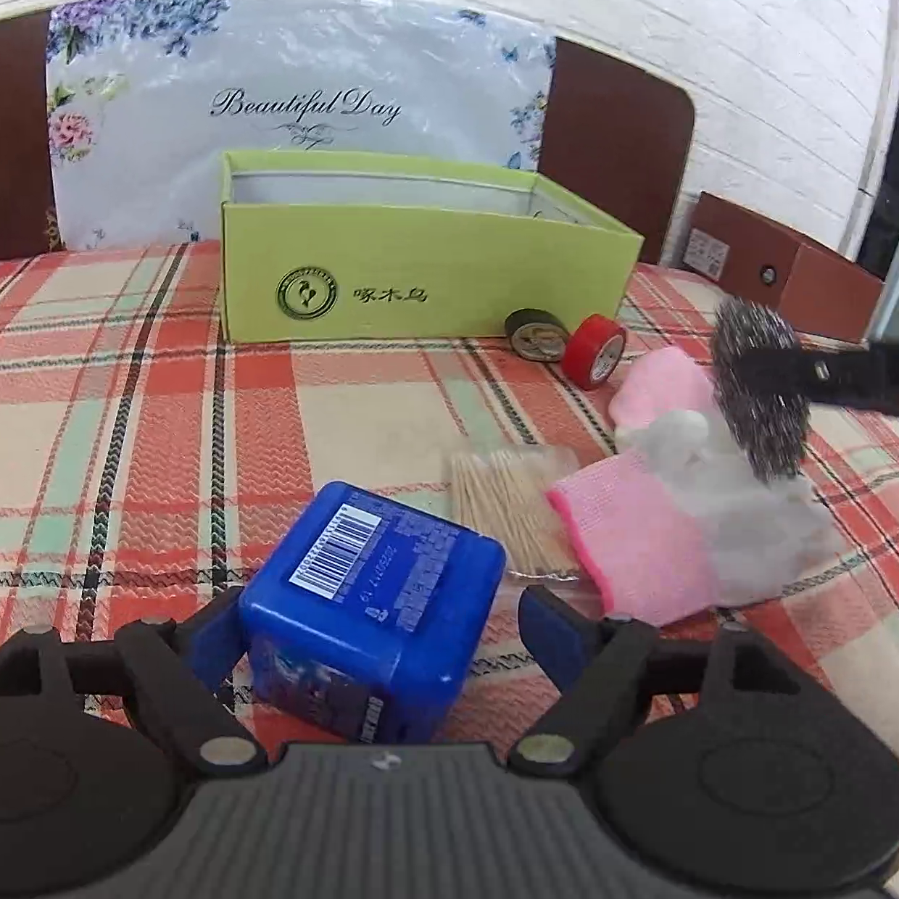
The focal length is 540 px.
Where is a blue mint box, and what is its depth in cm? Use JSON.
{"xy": [363, 618], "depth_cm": 11.9}
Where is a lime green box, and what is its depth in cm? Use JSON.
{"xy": [335, 244], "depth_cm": 27.9}
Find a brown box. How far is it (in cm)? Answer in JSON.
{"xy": [750, 254], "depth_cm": 49.6}
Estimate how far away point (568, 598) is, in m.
0.194
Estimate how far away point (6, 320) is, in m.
0.307
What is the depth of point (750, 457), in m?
0.192
